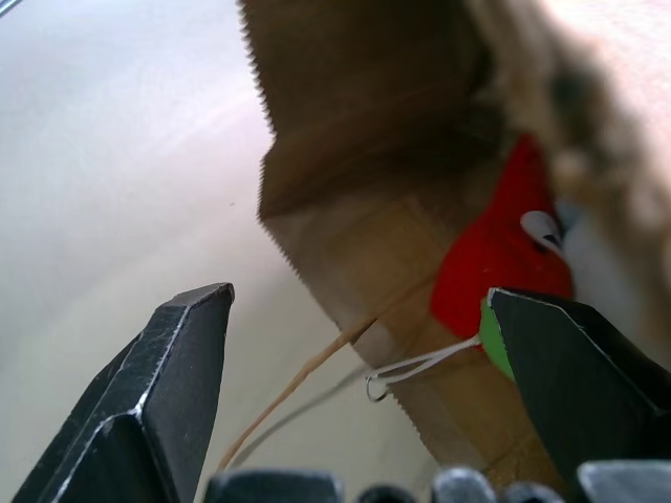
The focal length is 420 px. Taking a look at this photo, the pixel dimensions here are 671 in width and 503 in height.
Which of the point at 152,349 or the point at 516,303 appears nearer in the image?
the point at 152,349

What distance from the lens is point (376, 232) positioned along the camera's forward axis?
22.4cm

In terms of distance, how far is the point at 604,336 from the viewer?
0.070 metres

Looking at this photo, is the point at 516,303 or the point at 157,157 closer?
the point at 516,303

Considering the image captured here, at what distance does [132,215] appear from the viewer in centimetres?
26.3

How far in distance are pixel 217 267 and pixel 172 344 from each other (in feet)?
0.559

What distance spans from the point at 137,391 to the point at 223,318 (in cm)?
3.9

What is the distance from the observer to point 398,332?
0.200 m

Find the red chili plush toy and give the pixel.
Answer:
[498,253]

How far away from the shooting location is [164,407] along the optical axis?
2.44 inches

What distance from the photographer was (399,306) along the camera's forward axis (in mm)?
205

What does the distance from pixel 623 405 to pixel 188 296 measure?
8.2 centimetres

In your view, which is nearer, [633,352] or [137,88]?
[633,352]

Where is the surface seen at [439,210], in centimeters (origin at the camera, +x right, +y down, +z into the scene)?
(5.9, -2.3, 22.5)

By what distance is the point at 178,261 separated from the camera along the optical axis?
0.241 m

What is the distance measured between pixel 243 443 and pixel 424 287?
11.3 cm

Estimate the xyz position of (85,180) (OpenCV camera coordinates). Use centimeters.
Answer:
(-17.1, -5.0, 28.2)

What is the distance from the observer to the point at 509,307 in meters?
0.099
